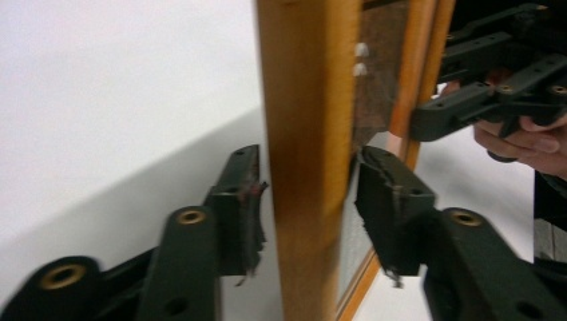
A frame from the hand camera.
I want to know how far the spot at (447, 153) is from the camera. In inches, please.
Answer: Somewhere near 12.9 in.
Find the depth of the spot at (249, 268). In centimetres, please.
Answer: That's 8.0 cm.
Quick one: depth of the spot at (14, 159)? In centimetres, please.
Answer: The spot at (14, 159) sits about 16.7 cm away.
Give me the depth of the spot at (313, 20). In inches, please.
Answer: The spot at (313, 20) sits about 2.3 in away.
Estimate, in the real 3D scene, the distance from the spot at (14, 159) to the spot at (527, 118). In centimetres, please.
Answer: ~29.8 cm
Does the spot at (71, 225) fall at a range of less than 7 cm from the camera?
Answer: No
